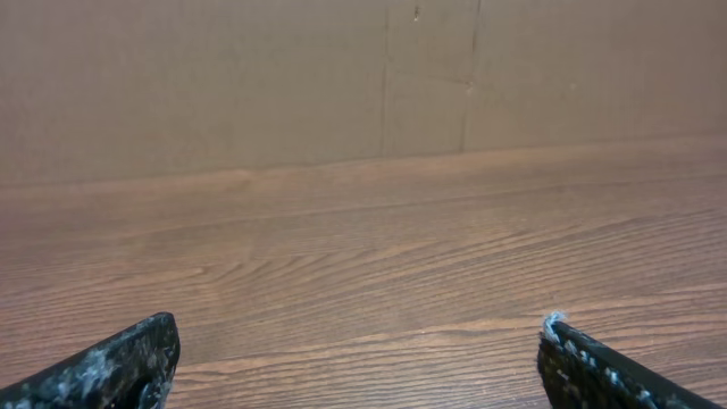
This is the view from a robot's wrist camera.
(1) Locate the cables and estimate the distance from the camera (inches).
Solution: not found
